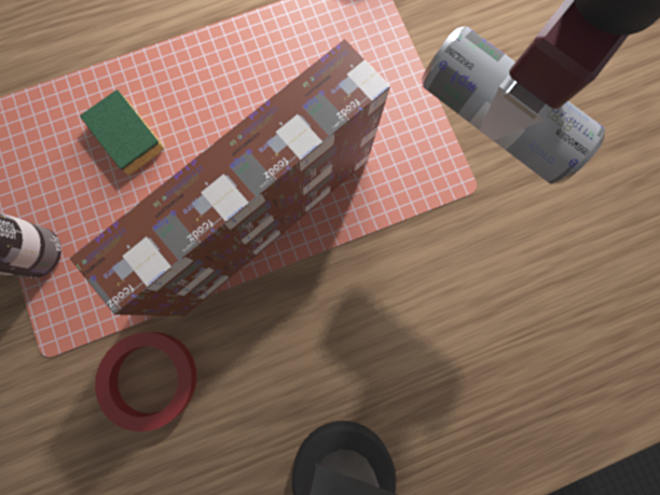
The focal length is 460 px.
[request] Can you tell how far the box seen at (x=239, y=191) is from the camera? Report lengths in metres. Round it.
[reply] 0.37 m
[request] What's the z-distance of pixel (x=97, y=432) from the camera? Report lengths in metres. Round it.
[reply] 0.53 m
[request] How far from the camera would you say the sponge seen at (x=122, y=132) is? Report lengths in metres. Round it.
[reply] 0.55 m
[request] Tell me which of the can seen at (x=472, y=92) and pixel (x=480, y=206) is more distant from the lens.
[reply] Pixel (x=480, y=206)
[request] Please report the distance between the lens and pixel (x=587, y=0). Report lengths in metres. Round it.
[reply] 0.22 m
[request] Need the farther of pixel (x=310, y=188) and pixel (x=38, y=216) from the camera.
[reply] Pixel (x=38, y=216)
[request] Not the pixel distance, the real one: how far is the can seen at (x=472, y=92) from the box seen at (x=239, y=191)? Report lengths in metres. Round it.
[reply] 0.19 m
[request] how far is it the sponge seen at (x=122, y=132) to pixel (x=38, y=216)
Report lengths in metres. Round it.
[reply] 0.15 m
